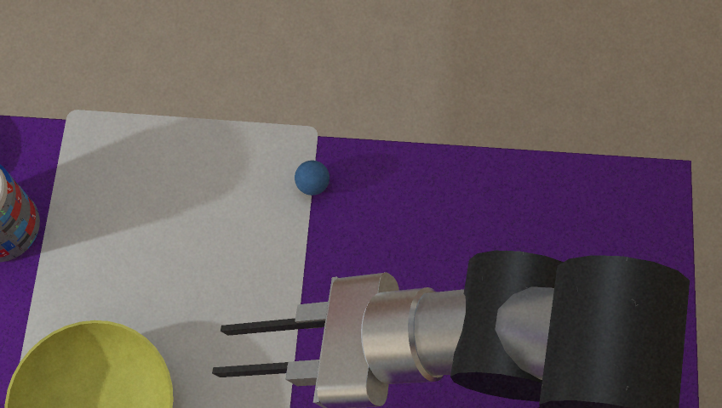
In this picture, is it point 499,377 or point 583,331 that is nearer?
point 583,331

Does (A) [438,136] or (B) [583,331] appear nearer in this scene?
(B) [583,331]

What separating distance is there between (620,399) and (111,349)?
0.673 metres

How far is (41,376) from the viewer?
1145 mm

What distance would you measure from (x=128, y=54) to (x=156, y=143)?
1091 millimetres

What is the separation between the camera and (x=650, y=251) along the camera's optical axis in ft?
3.979

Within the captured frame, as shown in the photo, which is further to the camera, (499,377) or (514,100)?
(514,100)

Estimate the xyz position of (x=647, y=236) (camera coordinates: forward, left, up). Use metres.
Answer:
(1.219, -0.324, -0.037)

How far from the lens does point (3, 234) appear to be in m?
1.148

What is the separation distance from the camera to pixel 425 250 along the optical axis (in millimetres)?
1215

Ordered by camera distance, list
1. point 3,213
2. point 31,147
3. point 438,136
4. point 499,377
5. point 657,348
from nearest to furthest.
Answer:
point 657,348, point 499,377, point 3,213, point 31,147, point 438,136

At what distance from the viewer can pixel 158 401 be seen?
1139 millimetres

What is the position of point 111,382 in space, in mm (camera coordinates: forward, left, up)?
(1162, 269, -193)

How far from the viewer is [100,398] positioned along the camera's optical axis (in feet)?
3.793

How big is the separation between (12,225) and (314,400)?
457 millimetres

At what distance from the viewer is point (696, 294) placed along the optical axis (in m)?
2.104

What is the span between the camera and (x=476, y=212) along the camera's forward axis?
1.230 m

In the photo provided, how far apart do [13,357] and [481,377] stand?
24.09 inches

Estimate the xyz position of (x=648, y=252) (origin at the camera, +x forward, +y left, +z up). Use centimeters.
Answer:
(121.3, -32.4, -5.4)

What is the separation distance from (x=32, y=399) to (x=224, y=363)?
8.02 inches

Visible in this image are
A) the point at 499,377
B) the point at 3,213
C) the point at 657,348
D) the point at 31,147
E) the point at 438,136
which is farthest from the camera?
the point at 438,136

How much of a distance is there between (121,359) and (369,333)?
42.2 centimetres

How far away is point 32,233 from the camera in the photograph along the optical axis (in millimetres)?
1206
